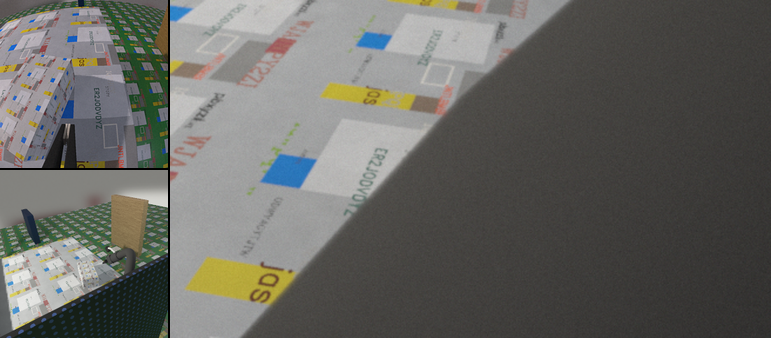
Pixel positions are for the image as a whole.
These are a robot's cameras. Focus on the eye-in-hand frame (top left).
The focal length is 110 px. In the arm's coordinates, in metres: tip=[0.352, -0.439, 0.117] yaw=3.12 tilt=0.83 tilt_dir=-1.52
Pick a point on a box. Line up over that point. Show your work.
Box: at (33, 106)
Where the gripper would land if lowered straight down: (79, 139)
Offset right in the image ≈ -0.077 m
Offset up in the image ≈ 0.044 m
Image right, in the arm's axes = (cos(yaw), sin(yaw)) = (cos(3.12), sin(3.12)) = (-1.000, 0.022)
Image up, in the arm's axes = (-sin(yaw), cos(yaw)) = (-0.022, -1.000)
Move = offset right · image right + offset up · image up = -0.077 · (-1.000, 0.022) + 0.044 · (-0.022, -1.000) = (0.076, -0.046) m
Goal = tip + move = (0.352, -0.439) + (0.076, -0.046) = (0.428, -0.485) m
Length of the move = √(0.076² + (-0.046)²) = 0.089 m
Lined up to begin with (within 0.02 m)? 0.089 ≥ 0.02, so no
